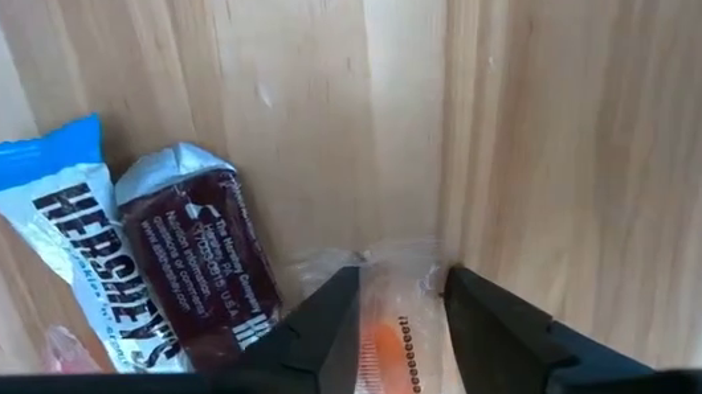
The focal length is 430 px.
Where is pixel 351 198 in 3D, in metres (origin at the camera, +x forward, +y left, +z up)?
(0.103, 0.000, -0.001)

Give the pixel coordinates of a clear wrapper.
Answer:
(394, 356)

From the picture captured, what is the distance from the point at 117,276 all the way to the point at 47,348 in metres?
0.064

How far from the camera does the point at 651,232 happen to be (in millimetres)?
91

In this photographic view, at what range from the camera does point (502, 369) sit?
0.231 ft

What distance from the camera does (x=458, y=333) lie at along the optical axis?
0.093 meters

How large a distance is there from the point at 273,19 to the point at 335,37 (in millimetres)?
14

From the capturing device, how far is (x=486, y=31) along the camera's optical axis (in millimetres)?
85

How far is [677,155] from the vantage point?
85 millimetres

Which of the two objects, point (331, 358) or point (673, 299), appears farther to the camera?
point (673, 299)

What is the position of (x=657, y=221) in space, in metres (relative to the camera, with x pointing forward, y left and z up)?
(0.090, -0.067, -0.005)

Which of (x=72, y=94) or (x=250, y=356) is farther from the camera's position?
(x=72, y=94)

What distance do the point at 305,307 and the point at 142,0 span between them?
76mm

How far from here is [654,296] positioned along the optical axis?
3.79 inches

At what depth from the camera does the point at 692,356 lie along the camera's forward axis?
9.9 centimetres

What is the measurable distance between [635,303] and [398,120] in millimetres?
71

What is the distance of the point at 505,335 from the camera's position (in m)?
0.069
